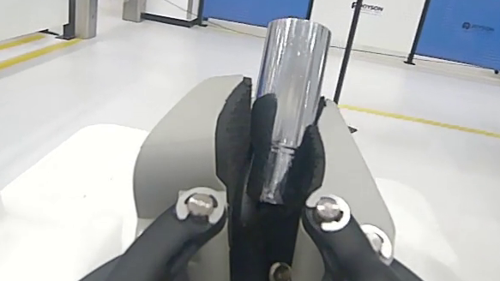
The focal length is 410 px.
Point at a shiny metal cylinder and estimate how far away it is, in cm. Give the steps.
Pixel: (294, 56)
Endpoints: (268, 202), (301, 19)
Size in the image = √((301 − 268)² + (202 − 19)²) = 186 px
Real size ≈ 5.1 cm
Distance from the camera = focal length × real size ÷ size in the image = 410 × 5.1 ÷ 186 = 11.2 cm
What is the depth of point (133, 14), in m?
5.038
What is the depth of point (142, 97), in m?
2.702
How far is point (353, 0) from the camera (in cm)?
504.2
